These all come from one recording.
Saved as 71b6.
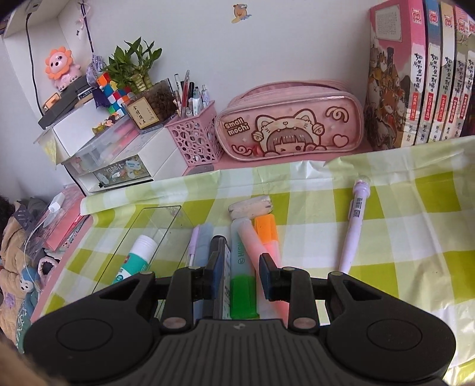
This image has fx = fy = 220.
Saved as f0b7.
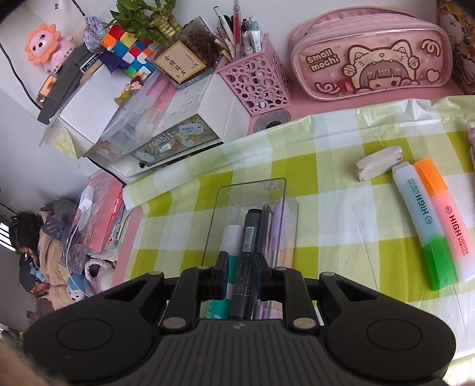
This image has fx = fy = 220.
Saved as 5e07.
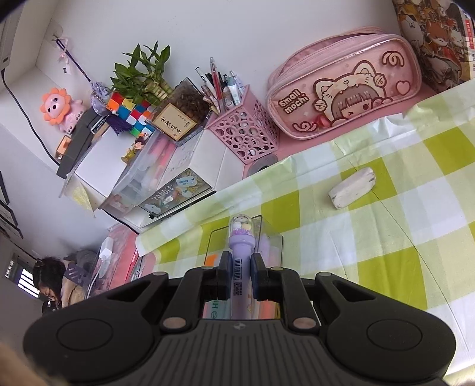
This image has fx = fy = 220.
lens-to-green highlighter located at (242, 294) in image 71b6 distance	7 in
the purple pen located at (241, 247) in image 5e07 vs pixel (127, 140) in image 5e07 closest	The purple pen located at (241, 247) in image 5e07
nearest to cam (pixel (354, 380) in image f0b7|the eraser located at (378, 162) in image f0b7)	Pixel (354, 380) in image f0b7
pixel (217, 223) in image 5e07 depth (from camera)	13 in
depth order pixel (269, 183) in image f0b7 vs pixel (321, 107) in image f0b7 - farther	Pixel (321, 107) in image f0b7
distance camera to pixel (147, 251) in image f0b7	12 in
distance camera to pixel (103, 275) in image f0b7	23 in
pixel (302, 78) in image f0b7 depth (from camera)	9 in
